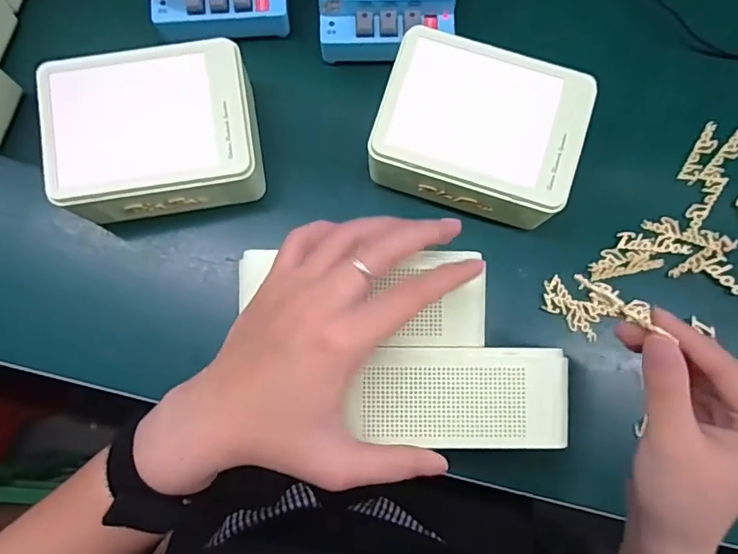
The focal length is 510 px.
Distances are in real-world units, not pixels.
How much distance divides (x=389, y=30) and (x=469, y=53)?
0.217 ft

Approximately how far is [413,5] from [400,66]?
0.059 m

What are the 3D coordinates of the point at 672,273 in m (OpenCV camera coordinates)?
(0.230, -0.001, 0.384)

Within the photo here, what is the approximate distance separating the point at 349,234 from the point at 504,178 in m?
0.149

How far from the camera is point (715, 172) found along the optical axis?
400 mm

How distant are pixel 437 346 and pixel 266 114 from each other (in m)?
0.245

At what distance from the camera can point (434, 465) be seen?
239mm

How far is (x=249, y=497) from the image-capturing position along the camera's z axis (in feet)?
1.618

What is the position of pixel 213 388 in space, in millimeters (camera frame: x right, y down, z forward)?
(-74, 54, 240)

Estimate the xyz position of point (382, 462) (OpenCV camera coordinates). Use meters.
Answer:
(0.007, 0.087, 0.232)

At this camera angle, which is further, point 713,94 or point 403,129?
point 713,94

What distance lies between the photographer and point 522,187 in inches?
13.74

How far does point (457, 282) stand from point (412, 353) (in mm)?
56

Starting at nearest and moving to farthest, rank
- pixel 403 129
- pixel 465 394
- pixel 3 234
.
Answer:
1. pixel 465 394
2. pixel 403 129
3. pixel 3 234

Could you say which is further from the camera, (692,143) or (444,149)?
(692,143)

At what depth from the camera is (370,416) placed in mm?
269

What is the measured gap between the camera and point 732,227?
0.391 metres

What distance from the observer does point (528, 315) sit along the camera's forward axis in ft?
1.259

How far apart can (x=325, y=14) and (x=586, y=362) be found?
1.059 ft

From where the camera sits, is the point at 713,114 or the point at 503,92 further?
the point at 713,114

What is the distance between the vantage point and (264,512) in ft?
1.589

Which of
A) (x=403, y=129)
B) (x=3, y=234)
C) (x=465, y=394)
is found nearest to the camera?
(x=465, y=394)

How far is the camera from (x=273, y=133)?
410 mm
